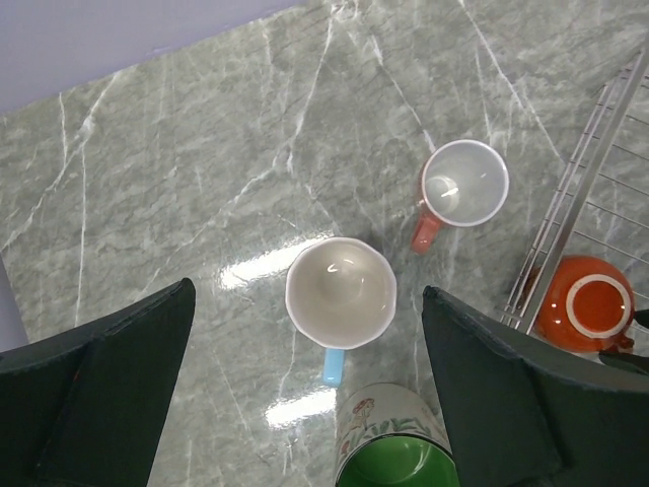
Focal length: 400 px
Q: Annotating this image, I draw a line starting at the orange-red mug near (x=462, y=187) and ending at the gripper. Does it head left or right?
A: left
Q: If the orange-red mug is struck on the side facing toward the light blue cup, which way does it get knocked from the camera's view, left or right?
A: right
